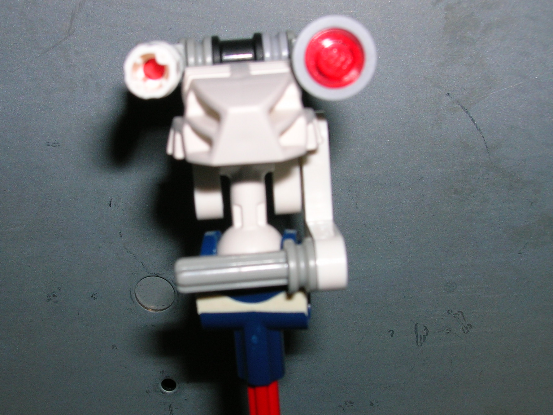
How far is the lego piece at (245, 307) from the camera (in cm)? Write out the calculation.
Opposite edges: (201, 247), (308, 324)
Physical size ≈ 2.0 cm
Apparent size = √((308 - 201)² + (324 - 247)²) = 132 px
Focal length ≈ 940 px
Distance = focal length × physical size / apparent size = 940 × 2.0 / 132 = 14.2 cm
